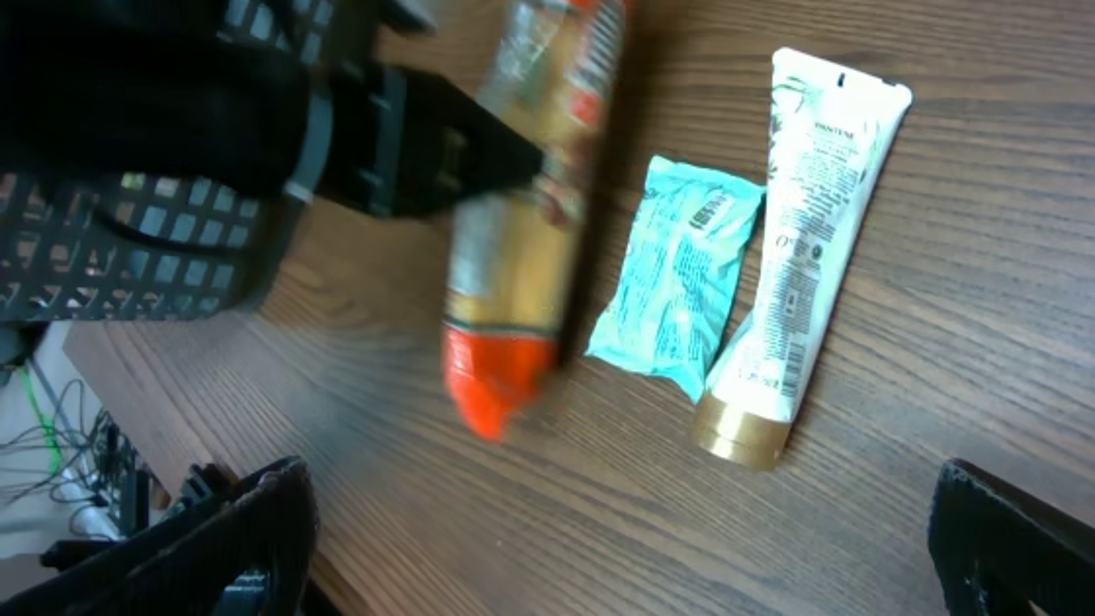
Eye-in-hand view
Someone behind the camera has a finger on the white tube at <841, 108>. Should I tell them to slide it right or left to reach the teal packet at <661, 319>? Left
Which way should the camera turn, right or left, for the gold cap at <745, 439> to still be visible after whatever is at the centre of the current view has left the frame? Right
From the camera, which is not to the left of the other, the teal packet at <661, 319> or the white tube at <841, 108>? The white tube
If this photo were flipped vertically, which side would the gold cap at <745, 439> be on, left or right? Right
